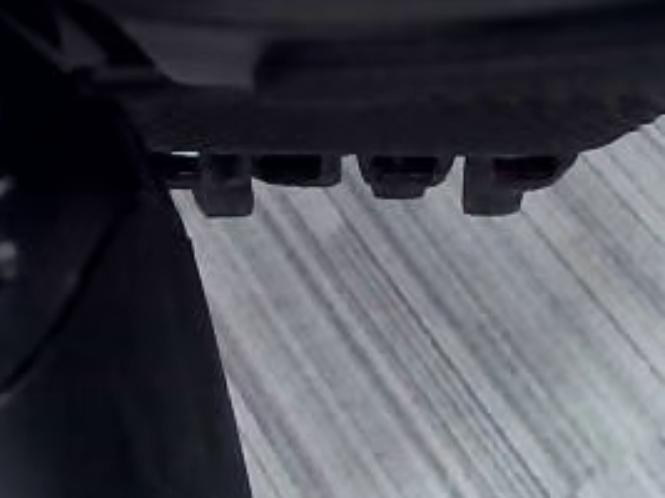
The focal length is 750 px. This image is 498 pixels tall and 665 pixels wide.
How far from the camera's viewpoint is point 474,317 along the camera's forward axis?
611 mm

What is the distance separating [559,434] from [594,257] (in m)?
0.140

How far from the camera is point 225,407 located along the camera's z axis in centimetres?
8.4

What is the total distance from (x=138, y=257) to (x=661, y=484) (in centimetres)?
56.8

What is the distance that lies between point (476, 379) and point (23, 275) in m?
0.575

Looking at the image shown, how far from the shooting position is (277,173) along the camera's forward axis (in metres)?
0.117

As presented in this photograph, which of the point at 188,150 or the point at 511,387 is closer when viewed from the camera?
the point at 188,150

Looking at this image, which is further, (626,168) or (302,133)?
(626,168)

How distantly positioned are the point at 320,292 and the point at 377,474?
16.4 cm

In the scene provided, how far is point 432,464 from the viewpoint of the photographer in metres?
0.586

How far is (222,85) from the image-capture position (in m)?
0.066

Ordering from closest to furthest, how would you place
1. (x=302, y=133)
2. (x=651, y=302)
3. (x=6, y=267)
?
(x=6, y=267)
(x=302, y=133)
(x=651, y=302)

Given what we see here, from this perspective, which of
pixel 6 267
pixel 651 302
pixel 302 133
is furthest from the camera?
pixel 651 302

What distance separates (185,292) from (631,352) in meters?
0.559

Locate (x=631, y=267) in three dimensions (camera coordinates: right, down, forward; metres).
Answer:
(0.227, 0.017, 0.591)

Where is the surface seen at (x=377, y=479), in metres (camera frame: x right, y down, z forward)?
(0.036, 0.188, 0.593)

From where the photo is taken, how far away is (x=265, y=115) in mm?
75

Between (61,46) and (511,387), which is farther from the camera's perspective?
(511,387)

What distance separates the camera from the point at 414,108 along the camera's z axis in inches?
2.93

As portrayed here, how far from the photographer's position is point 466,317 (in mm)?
613

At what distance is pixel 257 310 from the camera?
0.666m

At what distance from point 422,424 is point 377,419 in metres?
0.037

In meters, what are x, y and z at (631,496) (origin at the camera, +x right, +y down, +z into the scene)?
(0.218, 0.182, 0.543)
